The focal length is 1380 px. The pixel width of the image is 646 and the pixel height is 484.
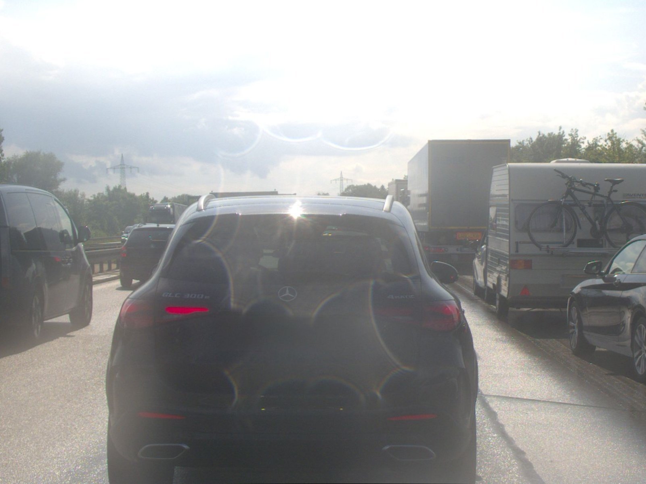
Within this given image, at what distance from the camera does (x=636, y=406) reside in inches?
462

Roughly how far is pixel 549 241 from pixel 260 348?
13791 mm

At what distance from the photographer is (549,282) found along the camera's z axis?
1967 centimetres

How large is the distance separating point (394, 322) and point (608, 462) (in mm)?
3170

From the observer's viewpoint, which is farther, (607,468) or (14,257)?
(14,257)

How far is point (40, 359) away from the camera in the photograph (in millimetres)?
15464

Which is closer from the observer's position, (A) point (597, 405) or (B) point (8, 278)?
(A) point (597, 405)

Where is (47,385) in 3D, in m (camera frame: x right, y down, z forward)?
(-2.58, 1.33, 12.95)

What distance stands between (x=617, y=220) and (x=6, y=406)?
46.5ft

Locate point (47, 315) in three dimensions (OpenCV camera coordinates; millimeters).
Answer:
(-3342, 884, 16815)

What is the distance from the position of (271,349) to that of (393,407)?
62cm

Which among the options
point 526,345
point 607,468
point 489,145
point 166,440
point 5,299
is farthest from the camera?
point 489,145

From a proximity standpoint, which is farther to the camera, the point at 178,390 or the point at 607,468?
the point at 607,468

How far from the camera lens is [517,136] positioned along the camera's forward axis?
4277cm

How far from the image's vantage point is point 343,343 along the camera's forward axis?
632 centimetres

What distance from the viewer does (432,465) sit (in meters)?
6.23

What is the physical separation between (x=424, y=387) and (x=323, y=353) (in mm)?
491

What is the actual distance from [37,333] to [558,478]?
931cm

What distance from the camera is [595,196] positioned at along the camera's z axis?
19823mm

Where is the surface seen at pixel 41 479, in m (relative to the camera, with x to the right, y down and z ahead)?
(-1.69, 1.42, 8.32)

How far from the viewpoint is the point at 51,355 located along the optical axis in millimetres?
15425

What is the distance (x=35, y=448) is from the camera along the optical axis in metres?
9.38

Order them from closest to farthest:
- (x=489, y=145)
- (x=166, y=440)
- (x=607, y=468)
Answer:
(x=166, y=440) → (x=607, y=468) → (x=489, y=145)
